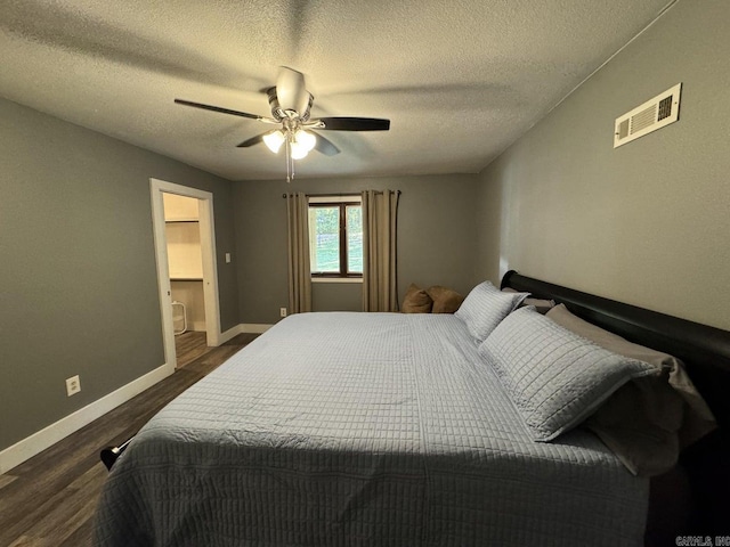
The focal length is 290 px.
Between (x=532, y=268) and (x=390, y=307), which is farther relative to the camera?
(x=390, y=307)

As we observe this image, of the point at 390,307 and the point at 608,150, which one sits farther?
the point at 390,307

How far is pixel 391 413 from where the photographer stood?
1.16 metres

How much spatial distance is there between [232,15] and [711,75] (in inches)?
70.8

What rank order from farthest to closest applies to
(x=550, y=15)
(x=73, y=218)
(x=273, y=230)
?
1. (x=273, y=230)
2. (x=73, y=218)
3. (x=550, y=15)

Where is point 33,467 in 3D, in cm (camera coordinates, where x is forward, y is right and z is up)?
(182, -211, -124)

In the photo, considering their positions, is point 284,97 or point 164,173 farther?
point 164,173

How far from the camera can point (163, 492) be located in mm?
1038

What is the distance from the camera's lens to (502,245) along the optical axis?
2.96 meters

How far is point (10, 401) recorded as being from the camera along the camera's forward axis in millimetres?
1828

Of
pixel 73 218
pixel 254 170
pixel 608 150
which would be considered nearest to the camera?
pixel 608 150

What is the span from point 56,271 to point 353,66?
250 centimetres

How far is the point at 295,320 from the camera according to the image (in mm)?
2479

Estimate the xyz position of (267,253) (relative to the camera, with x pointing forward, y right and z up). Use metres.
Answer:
(4.40, -1.51, 0.31)

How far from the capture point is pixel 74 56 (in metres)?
1.42

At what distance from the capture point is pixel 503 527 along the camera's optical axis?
92 cm

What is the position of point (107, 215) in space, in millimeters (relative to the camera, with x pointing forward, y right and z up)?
(2443, -2204, 493)

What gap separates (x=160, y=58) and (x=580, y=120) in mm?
2341

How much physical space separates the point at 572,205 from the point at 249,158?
3.04 meters

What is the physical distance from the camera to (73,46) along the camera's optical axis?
1.35m

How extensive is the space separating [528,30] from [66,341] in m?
3.49

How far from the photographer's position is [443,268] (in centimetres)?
412

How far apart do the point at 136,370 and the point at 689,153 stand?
159 inches
